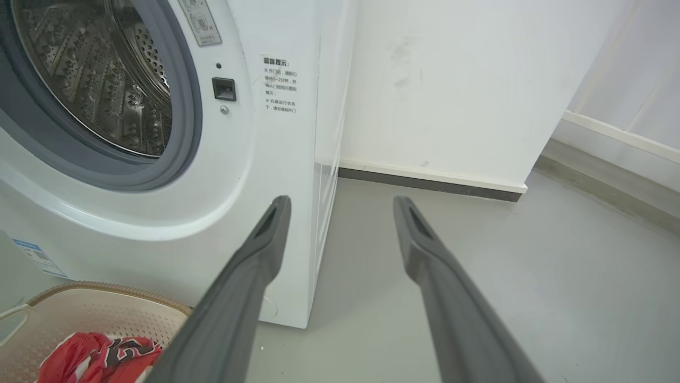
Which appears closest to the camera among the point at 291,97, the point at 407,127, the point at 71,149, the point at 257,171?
the point at 291,97

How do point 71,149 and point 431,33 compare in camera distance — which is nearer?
point 71,149

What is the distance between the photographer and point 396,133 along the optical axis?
88.5cm

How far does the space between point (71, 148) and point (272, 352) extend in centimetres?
49.6

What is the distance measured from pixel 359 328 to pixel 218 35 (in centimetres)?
57.5

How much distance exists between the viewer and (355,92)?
0.826m

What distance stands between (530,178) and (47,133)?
1.468 metres

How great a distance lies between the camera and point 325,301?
0.612 metres

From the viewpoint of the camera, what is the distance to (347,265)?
0.700m

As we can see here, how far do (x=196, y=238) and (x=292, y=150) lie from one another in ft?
0.752

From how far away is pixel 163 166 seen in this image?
1.118ft

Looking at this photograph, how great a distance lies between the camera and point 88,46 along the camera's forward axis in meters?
0.529

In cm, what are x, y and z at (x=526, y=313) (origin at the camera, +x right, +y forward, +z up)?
(45.6, 61.6, -30.3)

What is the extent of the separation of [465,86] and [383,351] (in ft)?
2.383

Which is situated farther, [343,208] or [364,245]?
[343,208]

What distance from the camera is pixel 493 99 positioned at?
0.764 metres

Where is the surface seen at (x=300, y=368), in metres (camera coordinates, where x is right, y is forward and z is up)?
(-0.071, 0.495, -0.346)

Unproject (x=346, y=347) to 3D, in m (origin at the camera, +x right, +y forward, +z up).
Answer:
(0.017, 0.534, -0.327)

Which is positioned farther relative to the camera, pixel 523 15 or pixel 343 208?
pixel 343 208

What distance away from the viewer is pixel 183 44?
25.4 centimetres

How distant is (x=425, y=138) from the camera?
87.5 cm

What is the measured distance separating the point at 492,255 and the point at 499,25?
2.038 feet

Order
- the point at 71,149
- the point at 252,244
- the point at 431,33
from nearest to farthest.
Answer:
the point at 252,244, the point at 71,149, the point at 431,33
